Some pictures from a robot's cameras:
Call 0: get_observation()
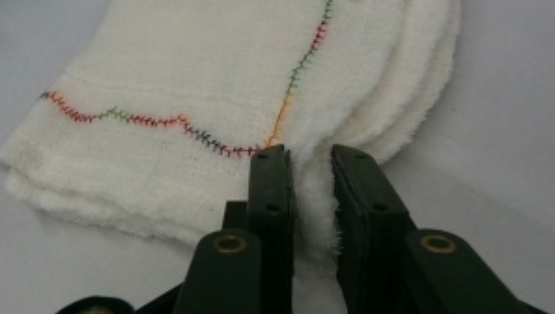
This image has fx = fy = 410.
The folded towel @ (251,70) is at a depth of 0.12 meters.
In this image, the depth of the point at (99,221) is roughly 0.13 meters.
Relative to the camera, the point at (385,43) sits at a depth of 0.10 meters.
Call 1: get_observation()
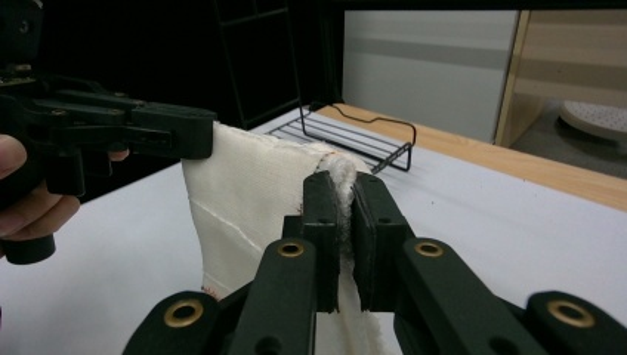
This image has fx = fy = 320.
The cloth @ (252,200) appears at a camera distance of 0.17 meters.
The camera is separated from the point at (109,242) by 0.37 meters.
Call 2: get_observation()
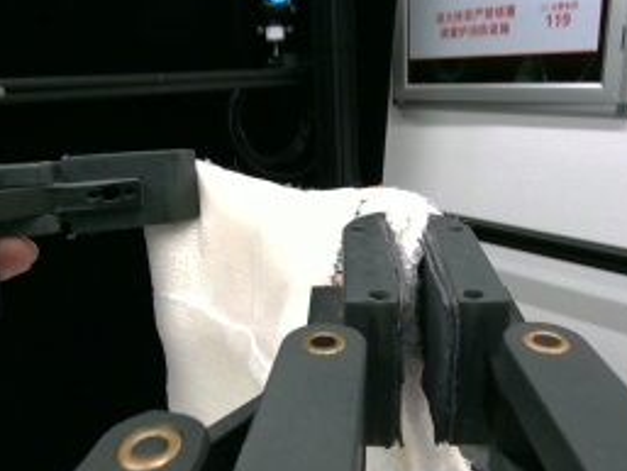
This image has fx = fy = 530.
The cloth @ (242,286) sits 0.18 meters from the camera.
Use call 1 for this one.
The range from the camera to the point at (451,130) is 1.52 meters.
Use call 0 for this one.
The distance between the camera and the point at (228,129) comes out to 0.11 meters.
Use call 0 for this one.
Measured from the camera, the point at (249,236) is 0.07 meters away.
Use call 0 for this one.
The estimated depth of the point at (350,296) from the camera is 0.08 meters.
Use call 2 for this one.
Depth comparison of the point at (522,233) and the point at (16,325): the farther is the point at (16,325).
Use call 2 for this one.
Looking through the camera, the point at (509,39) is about 1.20 meters away.
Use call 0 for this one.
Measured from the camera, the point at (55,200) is 0.13 meters away.
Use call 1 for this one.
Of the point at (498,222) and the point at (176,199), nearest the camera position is the point at (498,222).
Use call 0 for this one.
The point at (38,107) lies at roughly 0.15 meters from the camera.
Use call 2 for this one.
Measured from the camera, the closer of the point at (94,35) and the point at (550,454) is the point at (550,454).
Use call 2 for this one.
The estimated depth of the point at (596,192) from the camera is 1.14 meters.
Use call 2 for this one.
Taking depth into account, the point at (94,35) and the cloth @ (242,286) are 1.00 meters apart.
